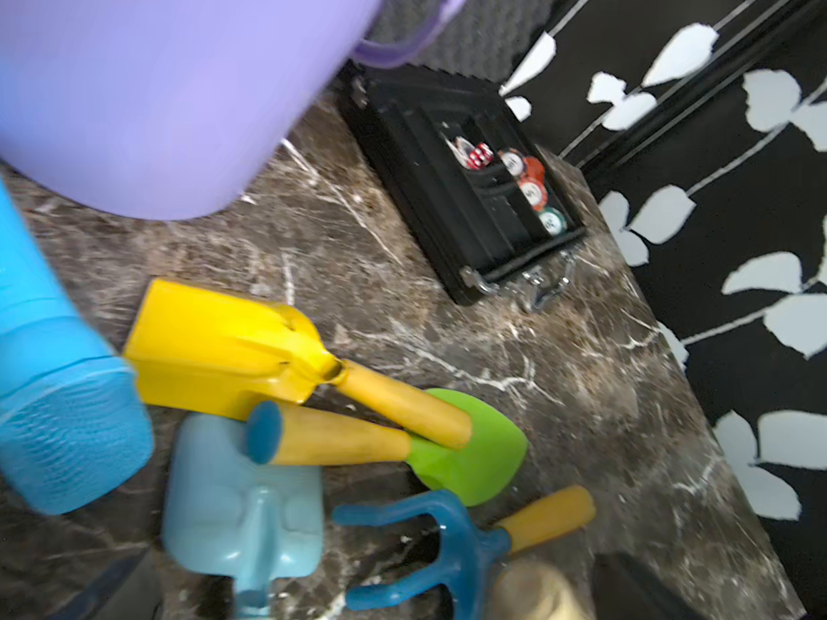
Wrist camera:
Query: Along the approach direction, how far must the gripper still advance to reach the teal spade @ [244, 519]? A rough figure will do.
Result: 0.07 metres
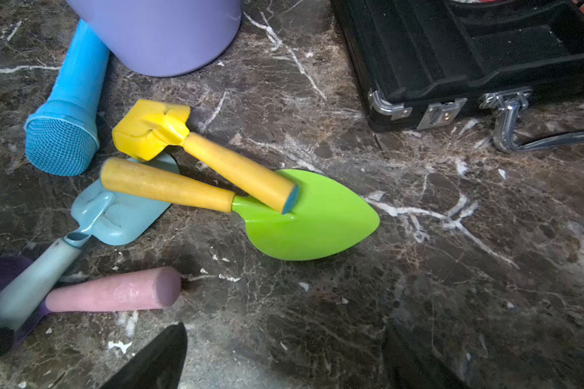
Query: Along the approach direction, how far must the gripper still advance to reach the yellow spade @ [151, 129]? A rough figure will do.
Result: 0.14 metres
